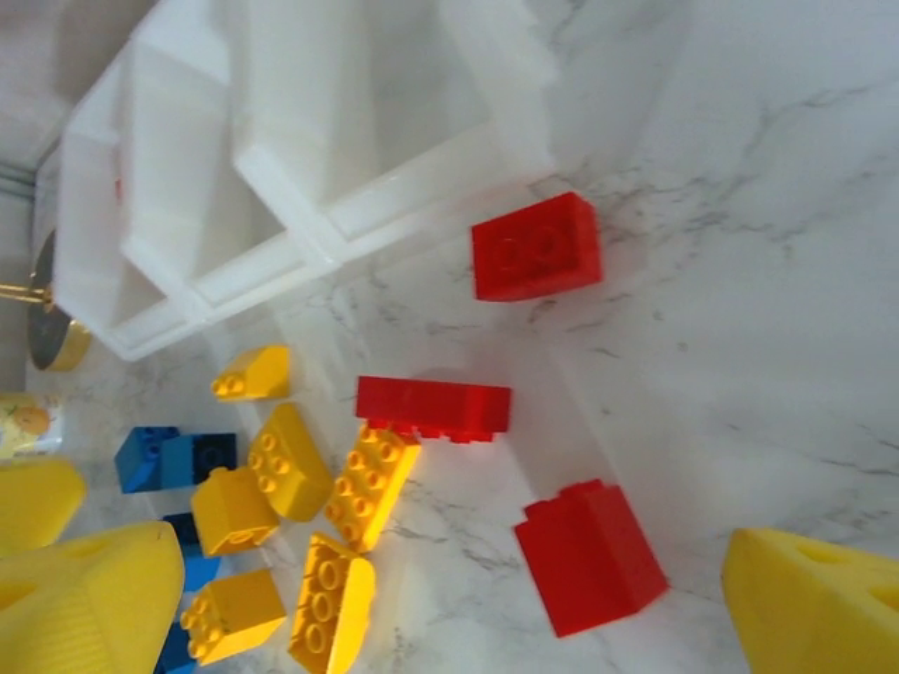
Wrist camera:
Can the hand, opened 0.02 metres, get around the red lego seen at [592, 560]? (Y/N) N
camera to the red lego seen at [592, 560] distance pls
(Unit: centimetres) Maybe 17.6 centimetres.
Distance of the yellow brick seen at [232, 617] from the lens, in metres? I'd estimate 0.293 metres.
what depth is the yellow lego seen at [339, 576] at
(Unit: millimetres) The depth is 259 millimetres.
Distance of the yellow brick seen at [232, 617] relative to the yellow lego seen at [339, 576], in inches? I'd say 3.2 inches.
